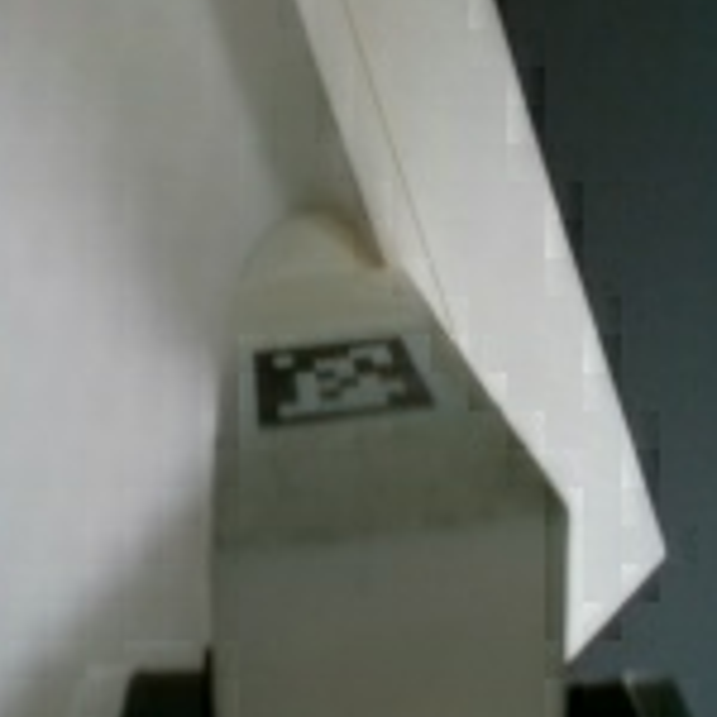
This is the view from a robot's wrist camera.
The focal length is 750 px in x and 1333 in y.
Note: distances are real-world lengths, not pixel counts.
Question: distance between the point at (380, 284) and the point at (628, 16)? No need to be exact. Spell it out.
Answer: six centimetres

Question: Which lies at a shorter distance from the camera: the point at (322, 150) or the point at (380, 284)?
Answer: the point at (380, 284)

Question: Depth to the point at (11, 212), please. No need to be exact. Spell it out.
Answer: fifteen centimetres

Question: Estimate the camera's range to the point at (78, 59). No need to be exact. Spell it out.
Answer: fourteen centimetres

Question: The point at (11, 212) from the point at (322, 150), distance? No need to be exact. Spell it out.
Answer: six centimetres

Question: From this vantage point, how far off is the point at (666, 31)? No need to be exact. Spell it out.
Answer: fifteen centimetres

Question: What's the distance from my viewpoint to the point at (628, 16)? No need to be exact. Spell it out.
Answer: fifteen centimetres

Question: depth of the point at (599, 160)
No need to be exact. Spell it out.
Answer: fifteen centimetres

